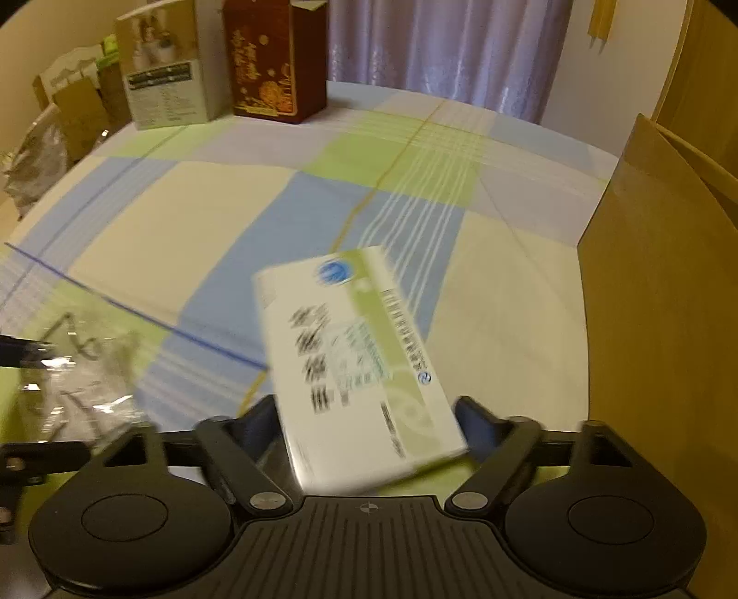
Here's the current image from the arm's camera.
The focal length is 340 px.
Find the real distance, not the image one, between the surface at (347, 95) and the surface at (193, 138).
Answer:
About 213 millimetres
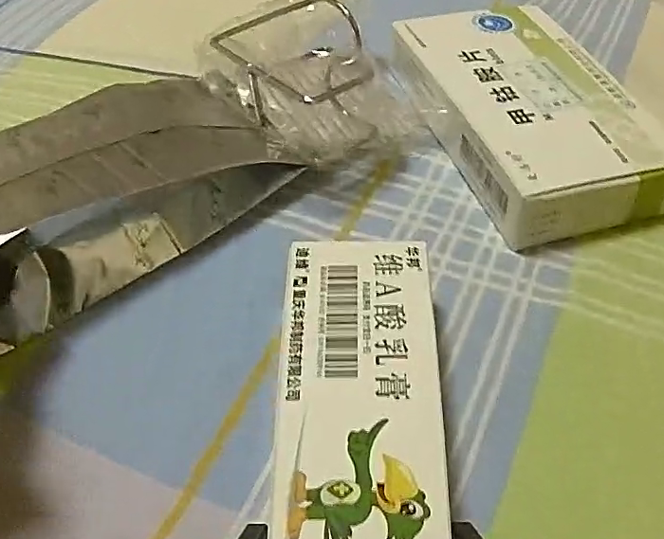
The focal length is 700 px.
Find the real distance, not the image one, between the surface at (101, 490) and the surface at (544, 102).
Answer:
About 194 millimetres
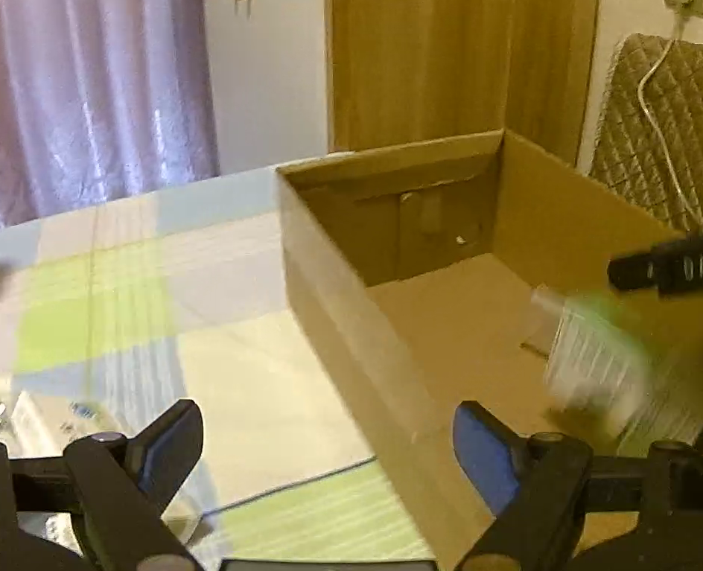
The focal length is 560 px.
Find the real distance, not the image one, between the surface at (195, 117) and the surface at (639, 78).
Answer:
About 1134 millimetres
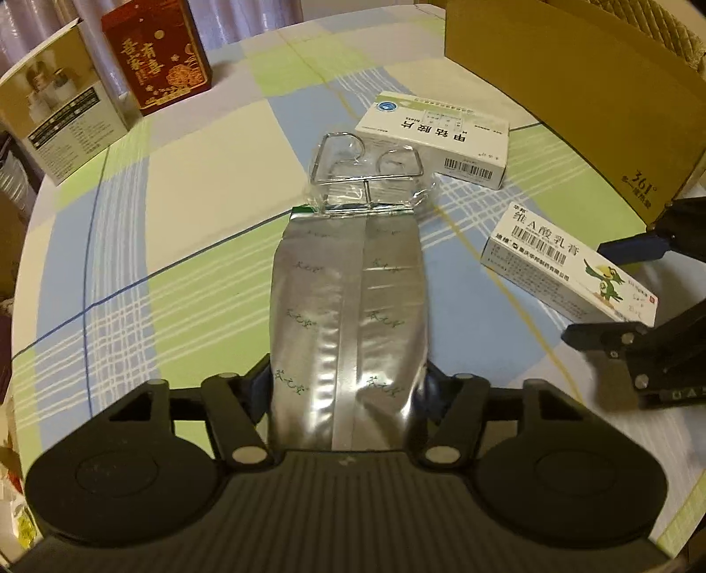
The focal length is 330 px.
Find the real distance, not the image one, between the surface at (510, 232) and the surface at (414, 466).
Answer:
About 158 millimetres
